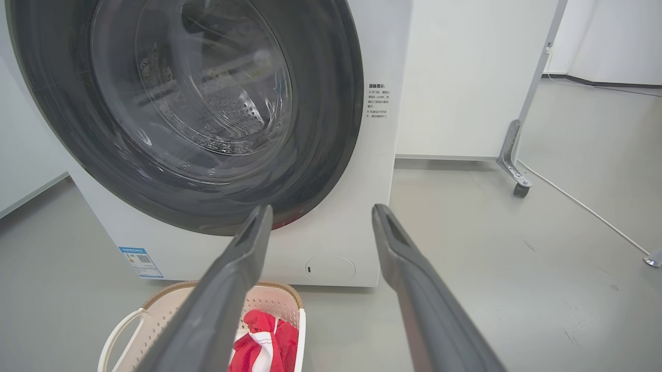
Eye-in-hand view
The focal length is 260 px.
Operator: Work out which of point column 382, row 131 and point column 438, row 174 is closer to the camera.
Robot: point column 382, row 131
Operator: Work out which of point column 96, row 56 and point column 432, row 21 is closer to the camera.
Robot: point column 96, row 56
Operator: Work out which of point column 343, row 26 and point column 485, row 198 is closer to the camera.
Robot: point column 343, row 26
